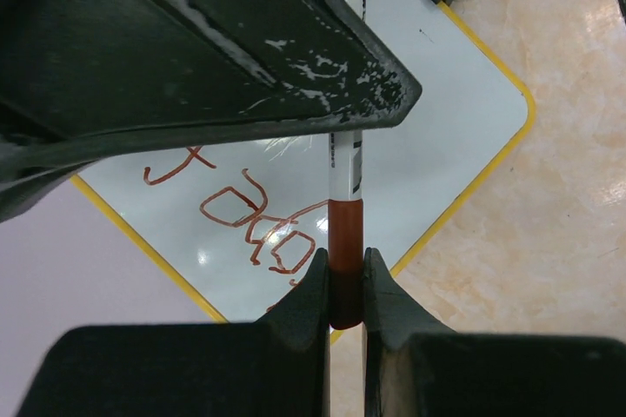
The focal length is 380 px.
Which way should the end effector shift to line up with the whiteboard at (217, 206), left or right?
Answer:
left
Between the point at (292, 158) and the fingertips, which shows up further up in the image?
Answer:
the point at (292, 158)
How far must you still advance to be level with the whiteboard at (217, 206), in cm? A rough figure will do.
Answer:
8 cm
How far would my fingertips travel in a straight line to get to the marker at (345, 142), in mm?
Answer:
57 mm
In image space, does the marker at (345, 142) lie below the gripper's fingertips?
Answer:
no
